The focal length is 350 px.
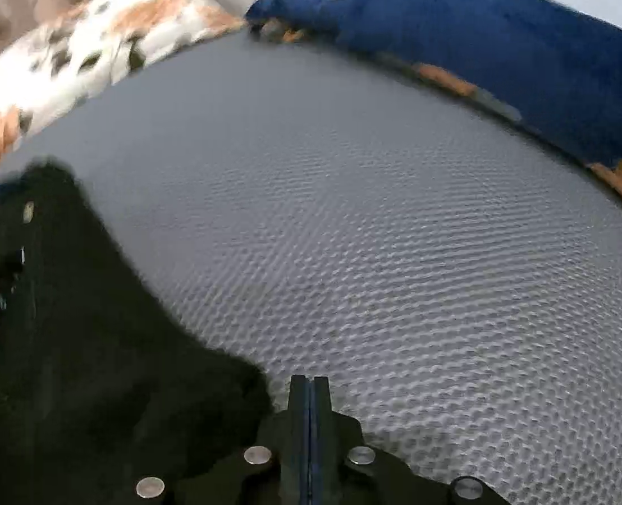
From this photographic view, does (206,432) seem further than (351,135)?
No

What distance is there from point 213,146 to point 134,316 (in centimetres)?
17.3

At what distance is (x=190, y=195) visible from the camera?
0.728 feet

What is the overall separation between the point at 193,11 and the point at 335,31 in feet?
1.277

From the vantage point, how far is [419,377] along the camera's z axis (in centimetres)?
12.3

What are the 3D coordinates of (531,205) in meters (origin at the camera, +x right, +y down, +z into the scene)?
(0.134, -0.033, 0.179)

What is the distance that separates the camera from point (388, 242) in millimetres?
171

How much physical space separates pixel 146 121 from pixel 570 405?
0.428 metres

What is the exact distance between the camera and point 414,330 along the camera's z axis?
137mm

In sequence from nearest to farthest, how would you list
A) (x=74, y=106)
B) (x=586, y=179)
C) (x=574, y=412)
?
(x=574, y=412), (x=586, y=179), (x=74, y=106)

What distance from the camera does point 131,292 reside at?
0.142 metres

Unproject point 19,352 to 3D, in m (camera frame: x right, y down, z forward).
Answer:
(-0.138, 0.041, 0.114)

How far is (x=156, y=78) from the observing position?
456mm

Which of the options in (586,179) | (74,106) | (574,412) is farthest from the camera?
(74,106)

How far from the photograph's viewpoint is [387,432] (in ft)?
0.362

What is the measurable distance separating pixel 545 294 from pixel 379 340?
87 mm

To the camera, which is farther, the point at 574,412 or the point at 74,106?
the point at 74,106

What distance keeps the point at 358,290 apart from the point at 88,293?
12.6 centimetres

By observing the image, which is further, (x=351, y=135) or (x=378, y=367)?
(x=351, y=135)

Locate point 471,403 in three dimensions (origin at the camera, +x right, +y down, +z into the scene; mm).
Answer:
(62, 56, 112)

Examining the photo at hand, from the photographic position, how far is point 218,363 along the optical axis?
0.116 m

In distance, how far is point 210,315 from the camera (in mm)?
155

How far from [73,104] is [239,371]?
664 mm
